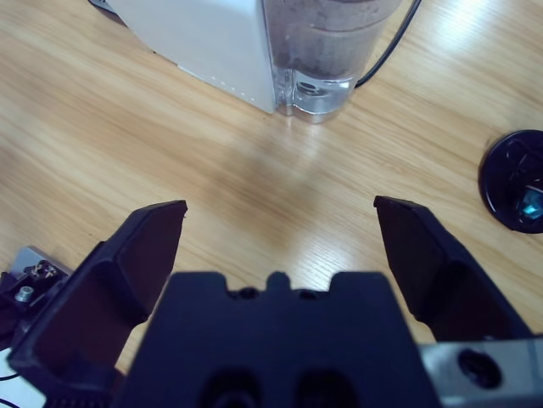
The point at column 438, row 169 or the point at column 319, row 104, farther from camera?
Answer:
The point at column 438, row 169
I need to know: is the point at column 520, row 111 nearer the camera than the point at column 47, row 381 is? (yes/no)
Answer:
No
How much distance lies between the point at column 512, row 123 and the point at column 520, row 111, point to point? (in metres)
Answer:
About 0.017m
